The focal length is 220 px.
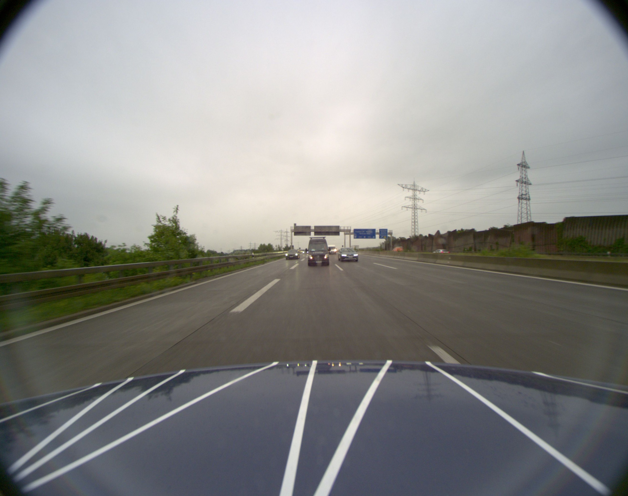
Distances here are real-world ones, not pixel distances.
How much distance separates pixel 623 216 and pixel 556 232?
6.58 metres

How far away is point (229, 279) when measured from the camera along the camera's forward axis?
13.0m

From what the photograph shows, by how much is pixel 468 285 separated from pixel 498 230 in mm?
39297

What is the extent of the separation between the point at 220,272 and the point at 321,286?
25.0ft

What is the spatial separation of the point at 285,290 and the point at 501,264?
1229 centimetres

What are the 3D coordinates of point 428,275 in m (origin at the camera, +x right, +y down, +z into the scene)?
(6.42, 1.40, 12.49)

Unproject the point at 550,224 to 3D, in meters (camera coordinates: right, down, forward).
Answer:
(32.11, -3.52, 30.05)

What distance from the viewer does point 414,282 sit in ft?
33.7

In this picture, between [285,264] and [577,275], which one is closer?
[577,275]

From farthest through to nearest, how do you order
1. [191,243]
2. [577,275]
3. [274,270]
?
1. [191,243]
2. [274,270]
3. [577,275]

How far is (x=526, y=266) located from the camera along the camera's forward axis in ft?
35.8

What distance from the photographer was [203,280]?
41.3ft

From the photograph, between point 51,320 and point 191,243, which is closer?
point 51,320

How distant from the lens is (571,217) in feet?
91.0

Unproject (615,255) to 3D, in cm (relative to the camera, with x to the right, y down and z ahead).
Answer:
(3044, 49, 2236)

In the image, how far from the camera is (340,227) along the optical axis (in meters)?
78.3

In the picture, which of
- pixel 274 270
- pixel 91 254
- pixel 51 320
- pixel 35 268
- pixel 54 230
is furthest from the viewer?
pixel 91 254

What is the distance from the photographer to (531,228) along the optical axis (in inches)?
1277

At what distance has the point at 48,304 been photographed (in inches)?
209

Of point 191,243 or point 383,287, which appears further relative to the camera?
point 191,243

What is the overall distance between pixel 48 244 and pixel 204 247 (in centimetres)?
1133

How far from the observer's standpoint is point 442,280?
1060cm

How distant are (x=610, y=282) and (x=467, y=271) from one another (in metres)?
5.74
